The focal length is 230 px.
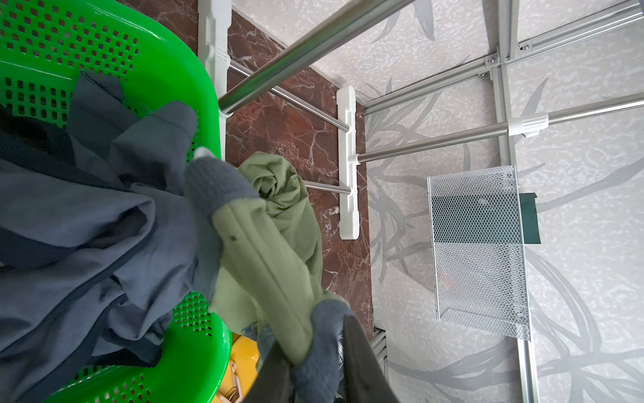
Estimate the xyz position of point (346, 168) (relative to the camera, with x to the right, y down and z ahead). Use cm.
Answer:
(7.0, -8.0, 60.2)

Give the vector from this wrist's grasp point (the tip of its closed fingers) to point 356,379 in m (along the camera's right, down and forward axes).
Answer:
(0.010, -0.004, -0.033)

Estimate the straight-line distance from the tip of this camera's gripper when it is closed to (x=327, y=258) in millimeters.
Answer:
470

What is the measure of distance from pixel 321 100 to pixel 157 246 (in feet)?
1.666

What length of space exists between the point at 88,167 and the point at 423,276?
29.96 inches

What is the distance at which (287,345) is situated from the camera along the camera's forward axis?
0.070 metres

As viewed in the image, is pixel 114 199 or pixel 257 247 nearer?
pixel 257 247

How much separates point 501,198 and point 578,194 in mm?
166

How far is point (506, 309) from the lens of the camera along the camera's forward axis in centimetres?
53.5

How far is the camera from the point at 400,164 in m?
0.755

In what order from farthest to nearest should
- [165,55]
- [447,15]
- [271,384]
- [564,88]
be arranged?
1. [564,88]
2. [447,15]
3. [165,55]
4. [271,384]

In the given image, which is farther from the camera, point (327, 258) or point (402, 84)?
point (402, 84)

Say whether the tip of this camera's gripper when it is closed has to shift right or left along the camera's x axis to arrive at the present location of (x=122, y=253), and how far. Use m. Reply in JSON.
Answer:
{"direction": "left", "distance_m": 0.134}

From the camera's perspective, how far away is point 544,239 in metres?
0.532

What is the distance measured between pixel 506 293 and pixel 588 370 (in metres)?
0.196

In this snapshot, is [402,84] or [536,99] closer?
[536,99]

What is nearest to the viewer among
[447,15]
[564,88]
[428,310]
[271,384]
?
[271,384]

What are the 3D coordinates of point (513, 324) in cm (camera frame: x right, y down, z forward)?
(45.0, 27.1, 52.8)

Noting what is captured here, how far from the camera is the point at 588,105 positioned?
34.2 cm

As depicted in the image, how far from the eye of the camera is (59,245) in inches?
5.57

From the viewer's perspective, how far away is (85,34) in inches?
8.05

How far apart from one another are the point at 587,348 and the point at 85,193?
2.819 feet

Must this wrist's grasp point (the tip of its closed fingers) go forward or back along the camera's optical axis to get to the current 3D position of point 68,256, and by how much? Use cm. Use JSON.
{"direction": "forward", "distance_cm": 5.1}

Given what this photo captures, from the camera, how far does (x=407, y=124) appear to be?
0.744 metres

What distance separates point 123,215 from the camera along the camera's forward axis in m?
0.164

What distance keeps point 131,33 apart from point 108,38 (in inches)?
0.93

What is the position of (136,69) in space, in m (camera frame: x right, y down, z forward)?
(-0.202, -0.135, 0.247)
